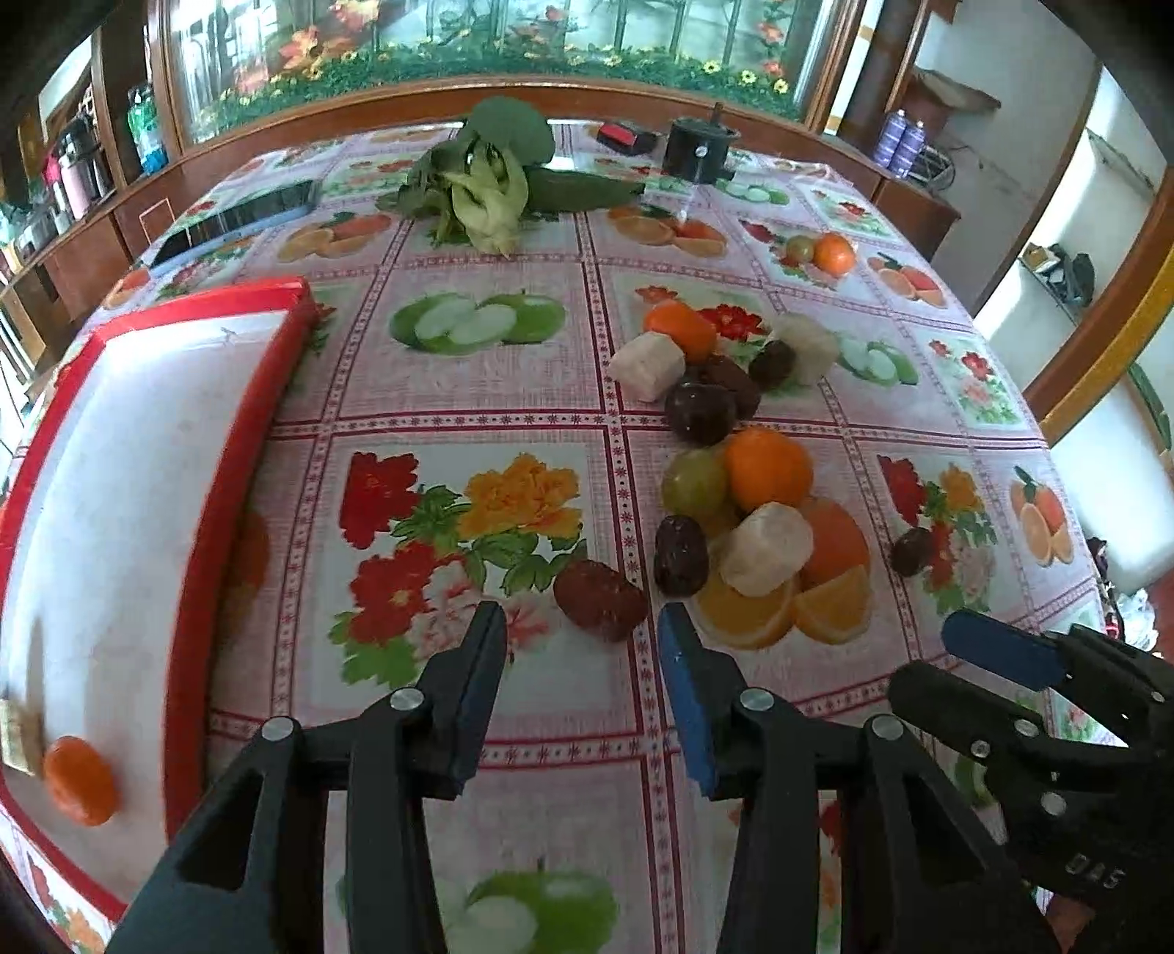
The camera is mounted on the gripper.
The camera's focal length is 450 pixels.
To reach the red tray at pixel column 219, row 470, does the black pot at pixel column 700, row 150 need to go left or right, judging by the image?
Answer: Left.
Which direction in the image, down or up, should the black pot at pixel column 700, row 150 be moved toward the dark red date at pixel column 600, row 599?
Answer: Down.
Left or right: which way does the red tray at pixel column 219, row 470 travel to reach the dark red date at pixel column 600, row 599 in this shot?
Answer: Right.
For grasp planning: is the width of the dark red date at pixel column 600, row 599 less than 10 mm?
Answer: No.
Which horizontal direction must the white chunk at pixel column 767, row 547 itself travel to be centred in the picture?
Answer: Left.
